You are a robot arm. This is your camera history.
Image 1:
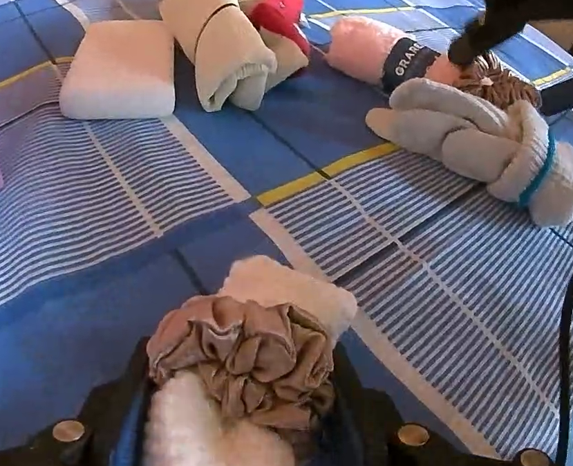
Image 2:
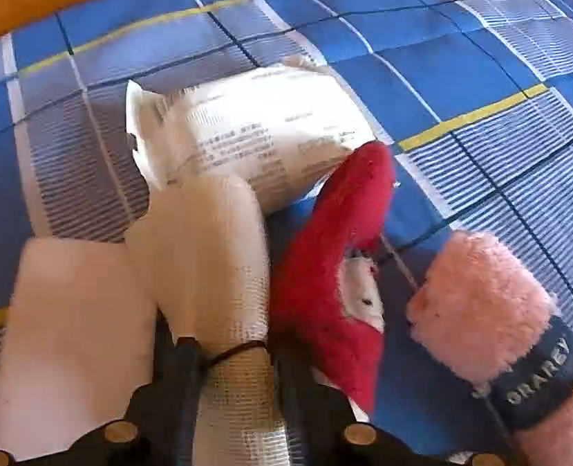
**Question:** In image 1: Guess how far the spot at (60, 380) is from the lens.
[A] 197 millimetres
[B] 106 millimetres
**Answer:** B

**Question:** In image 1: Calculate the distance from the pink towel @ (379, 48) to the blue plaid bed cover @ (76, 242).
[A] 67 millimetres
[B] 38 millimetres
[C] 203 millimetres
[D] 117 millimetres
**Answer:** C

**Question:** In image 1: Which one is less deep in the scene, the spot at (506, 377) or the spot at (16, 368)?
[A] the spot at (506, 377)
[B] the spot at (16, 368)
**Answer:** B

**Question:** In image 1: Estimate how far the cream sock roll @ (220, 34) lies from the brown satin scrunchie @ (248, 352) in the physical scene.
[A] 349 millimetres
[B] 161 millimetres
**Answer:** B

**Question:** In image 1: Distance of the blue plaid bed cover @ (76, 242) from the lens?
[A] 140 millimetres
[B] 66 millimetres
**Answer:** A

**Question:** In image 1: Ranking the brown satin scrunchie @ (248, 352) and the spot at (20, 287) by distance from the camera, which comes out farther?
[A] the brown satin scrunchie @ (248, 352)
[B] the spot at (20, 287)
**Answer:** B

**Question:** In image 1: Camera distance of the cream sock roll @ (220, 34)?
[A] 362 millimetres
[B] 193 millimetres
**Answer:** B

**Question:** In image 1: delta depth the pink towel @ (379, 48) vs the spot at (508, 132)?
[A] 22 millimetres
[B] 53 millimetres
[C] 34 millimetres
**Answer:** B

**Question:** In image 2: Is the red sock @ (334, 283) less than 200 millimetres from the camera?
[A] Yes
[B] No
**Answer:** A

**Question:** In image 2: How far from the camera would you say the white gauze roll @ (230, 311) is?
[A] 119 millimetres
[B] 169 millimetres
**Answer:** A

